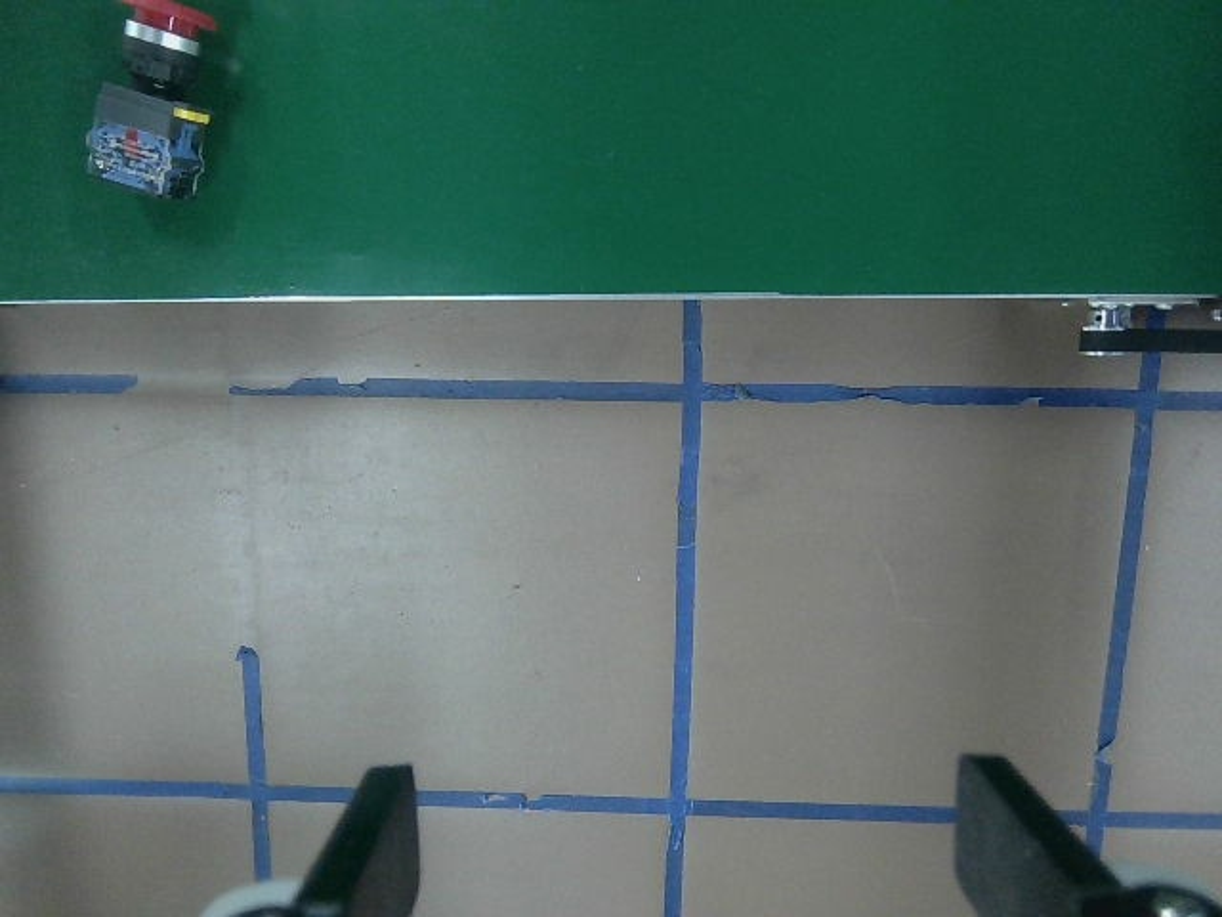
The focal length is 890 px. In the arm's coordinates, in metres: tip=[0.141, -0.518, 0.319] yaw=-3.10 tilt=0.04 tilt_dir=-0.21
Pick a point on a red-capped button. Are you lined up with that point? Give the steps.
Red-capped button: pixel (155, 106)
Where the gripper would land: (662, 503)
Gap right in the image ≈ -0.208 m
Gap up in the image ≈ 0.188 m
Image right, in the arm's axes = (cos(yaw), sin(yaw)) = (cos(-3.10), sin(-3.10)) = (-0.999, -0.042)
Image up, in the arm's axes = (-sin(yaw), cos(yaw)) = (0.042, -0.999)
Move = gap right · image right + gap up · image up = -0.208 · (-0.999, -0.042) + 0.188 · (0.042, -0.999) = (0.216, -0.179) m
Target = tip + move = (0.141, -0.518) + (0.216, -0.179) = (0.357, -0.697) m
Distance to move = √(0.216² + (-0.179)²) = 0.281 m
Lined up (within 0.02 m)? 0.281 ≥ 0.02, so no
